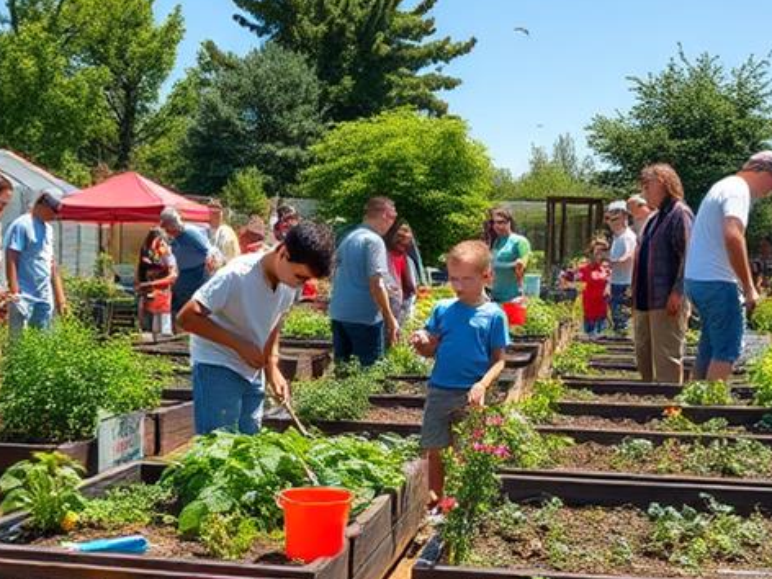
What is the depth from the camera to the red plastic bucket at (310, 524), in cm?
357.2
